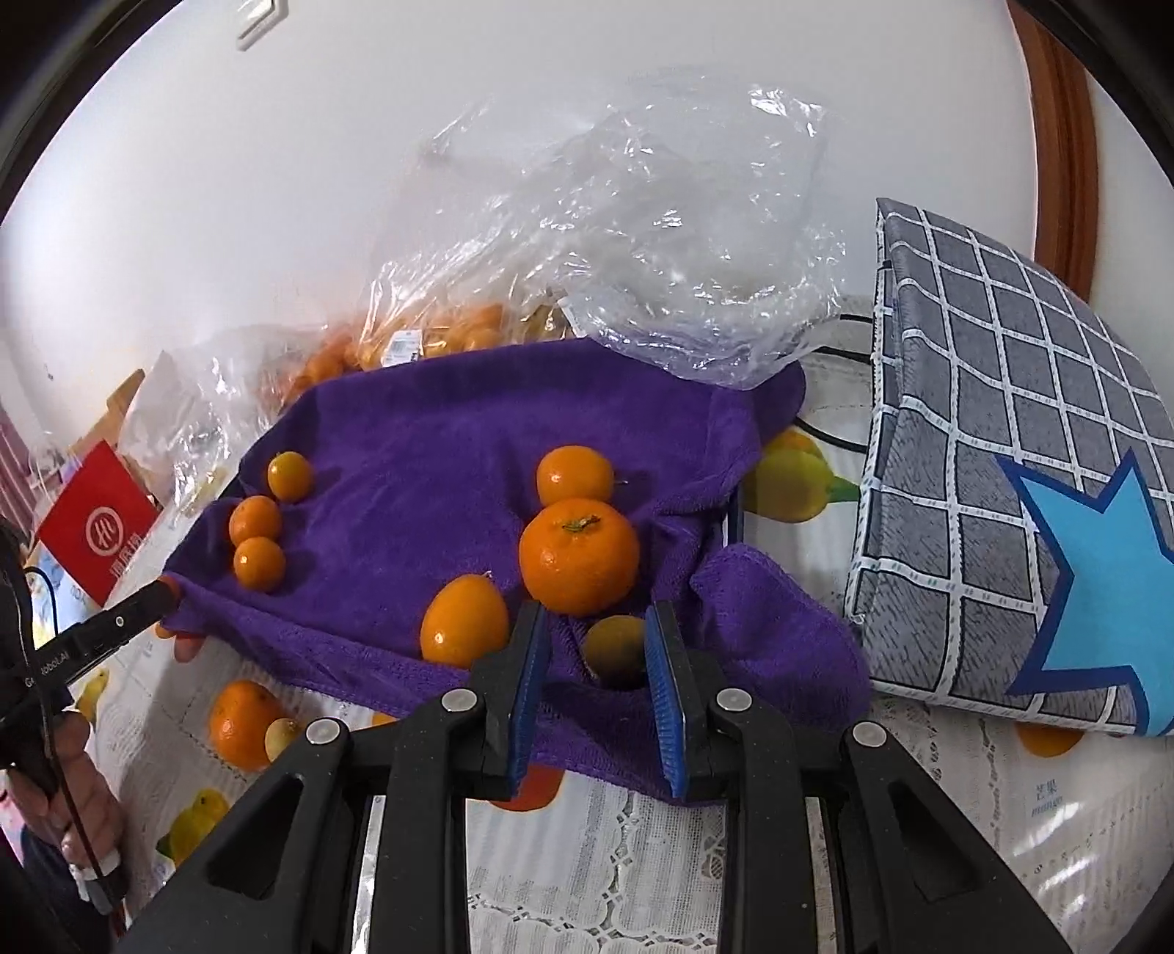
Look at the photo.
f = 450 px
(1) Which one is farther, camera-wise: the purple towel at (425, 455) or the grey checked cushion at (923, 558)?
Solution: purple towel
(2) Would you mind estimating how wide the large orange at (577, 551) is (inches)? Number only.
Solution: 1.6
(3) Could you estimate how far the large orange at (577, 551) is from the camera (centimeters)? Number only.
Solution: 14.6
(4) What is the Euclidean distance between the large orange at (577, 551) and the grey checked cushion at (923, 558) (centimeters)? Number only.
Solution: 12.3
